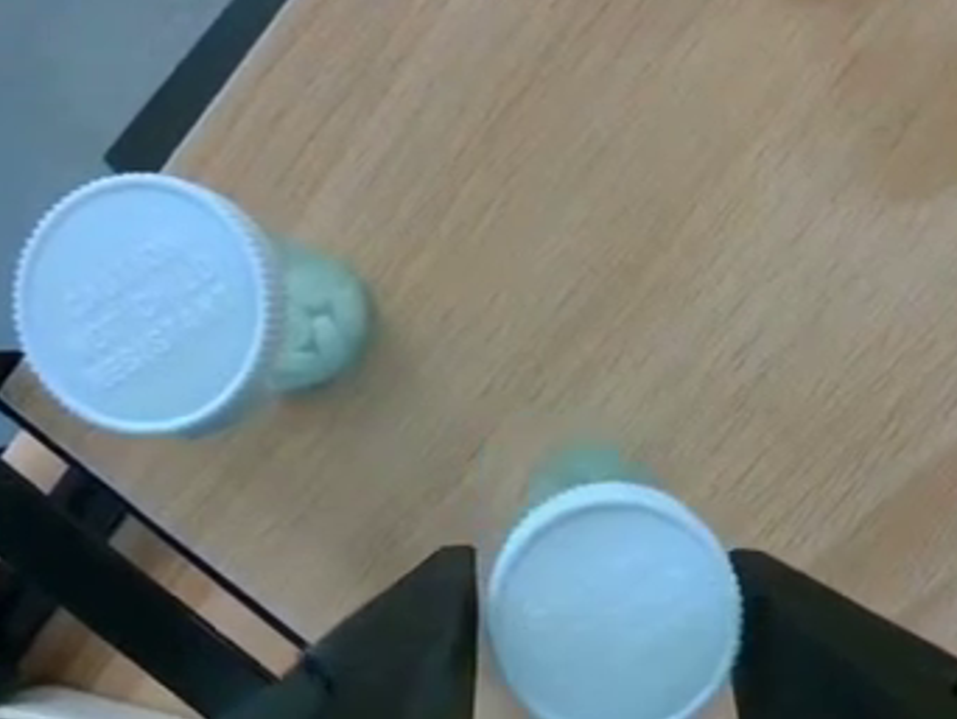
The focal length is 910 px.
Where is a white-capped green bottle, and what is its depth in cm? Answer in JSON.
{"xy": [614, 605], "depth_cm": 9.1}
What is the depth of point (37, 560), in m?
0.122
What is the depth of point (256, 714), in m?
0.065
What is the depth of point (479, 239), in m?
0.146
